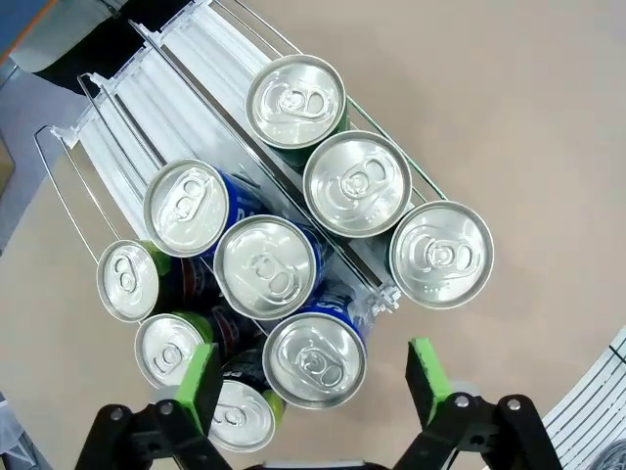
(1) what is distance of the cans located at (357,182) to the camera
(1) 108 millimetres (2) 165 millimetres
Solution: 2
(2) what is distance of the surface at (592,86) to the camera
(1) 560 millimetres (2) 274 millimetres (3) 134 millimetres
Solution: 2
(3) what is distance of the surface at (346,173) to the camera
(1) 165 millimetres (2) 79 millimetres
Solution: 1
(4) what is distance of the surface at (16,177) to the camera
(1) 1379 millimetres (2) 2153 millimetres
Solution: 1
